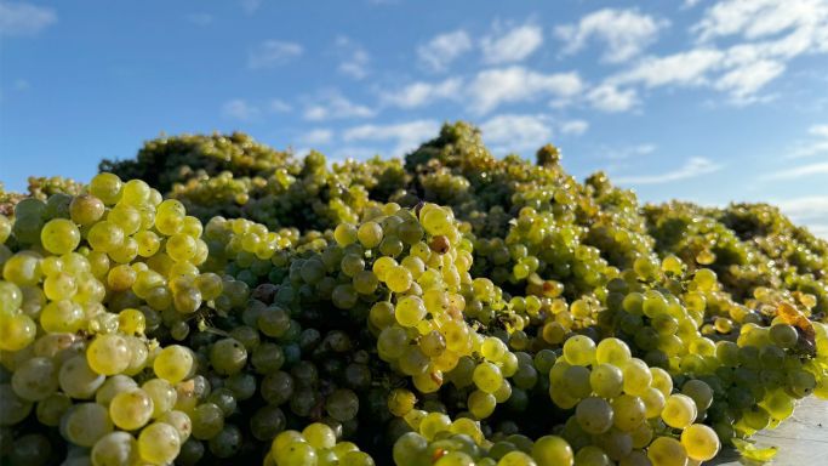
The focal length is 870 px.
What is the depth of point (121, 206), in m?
0.307
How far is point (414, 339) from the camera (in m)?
0.311
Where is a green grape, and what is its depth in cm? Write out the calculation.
Location: (85, 424)
Opposite edges: (61, 431), (108, 418)
Span in the image = √((108 - 61)² + (431 - 418)²) = 49 px
True span ≈ 1.4 cm
Distance from the camera = focal length · true span / span in the image = 870 · 1.4 / 49 = 24.9 cm
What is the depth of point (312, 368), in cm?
31.1
